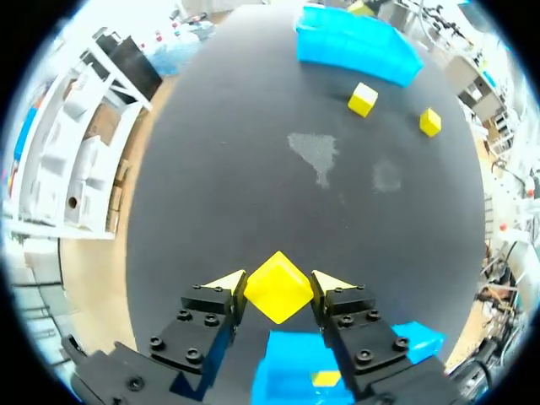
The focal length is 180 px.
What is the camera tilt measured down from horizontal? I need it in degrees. 80
